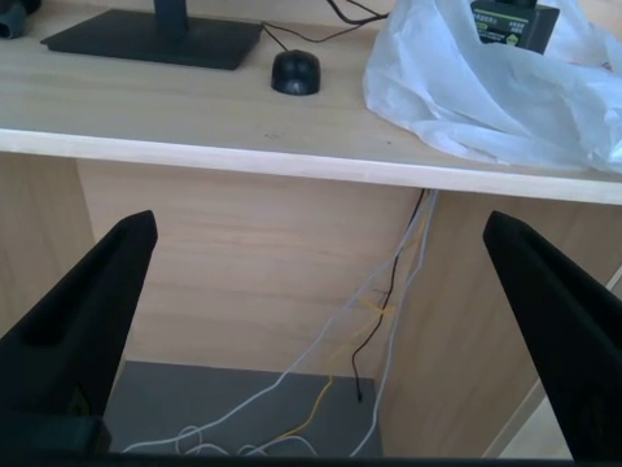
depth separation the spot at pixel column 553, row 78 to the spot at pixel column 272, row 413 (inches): 32.0
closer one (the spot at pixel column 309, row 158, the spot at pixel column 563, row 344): spot at pixel column 563, row 344
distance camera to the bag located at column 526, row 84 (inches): 11.1
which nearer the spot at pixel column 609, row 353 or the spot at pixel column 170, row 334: spot at pixel column 609, row 353
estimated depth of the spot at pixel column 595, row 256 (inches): 16.6
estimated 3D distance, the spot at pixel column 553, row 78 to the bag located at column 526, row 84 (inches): 0.8
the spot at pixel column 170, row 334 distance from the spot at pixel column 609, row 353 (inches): 44.7
